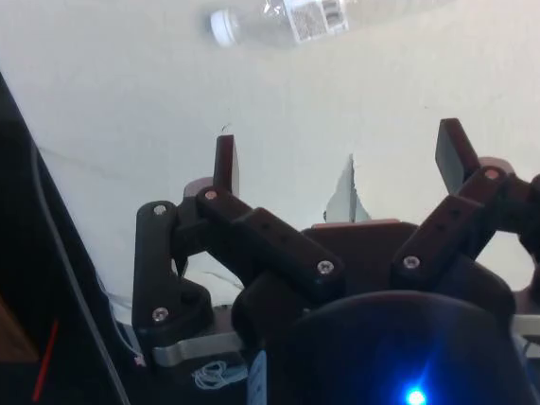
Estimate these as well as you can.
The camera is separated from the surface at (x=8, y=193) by 54.5in.
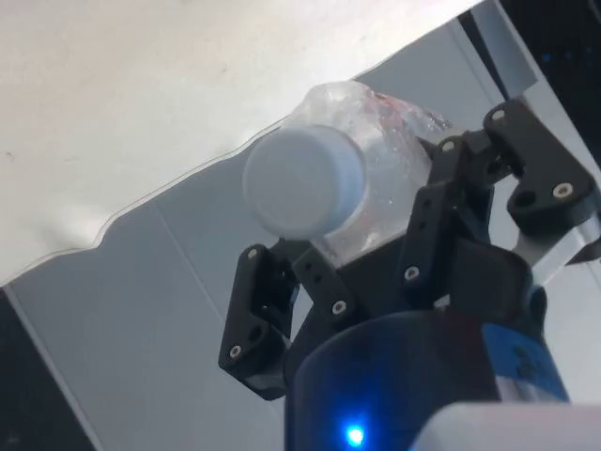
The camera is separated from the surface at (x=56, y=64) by 11.6in.
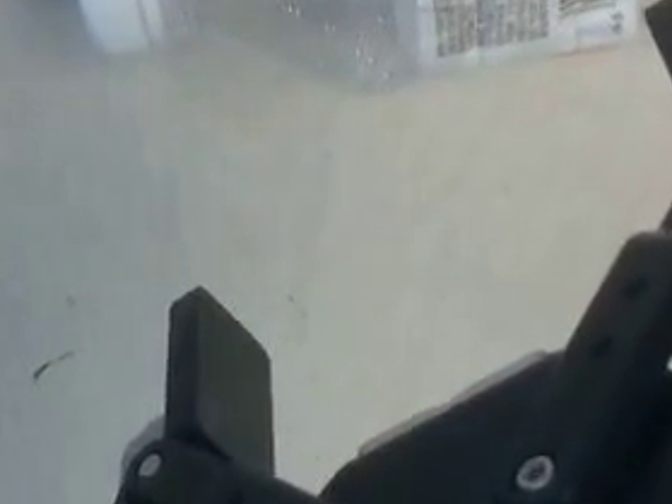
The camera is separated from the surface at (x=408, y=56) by 12.9in.
